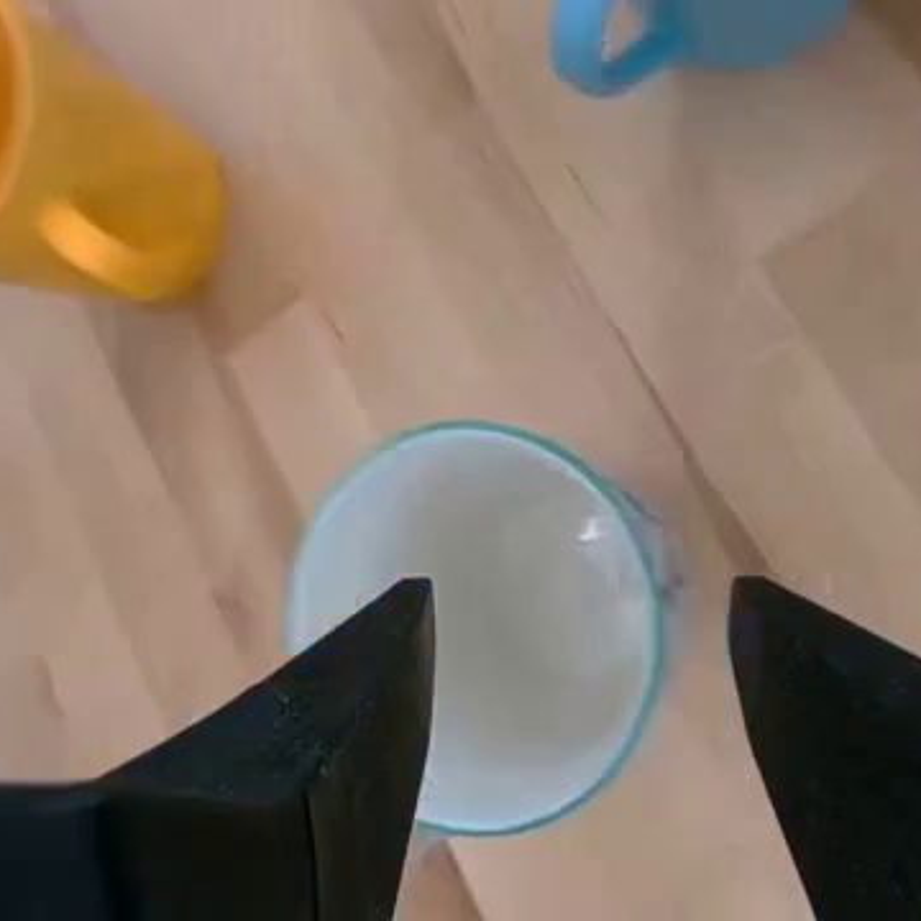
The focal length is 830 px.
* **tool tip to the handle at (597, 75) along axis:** 0.137 m
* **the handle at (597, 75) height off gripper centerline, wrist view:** Up: 0.076 m
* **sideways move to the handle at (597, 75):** Right: 0.011 m
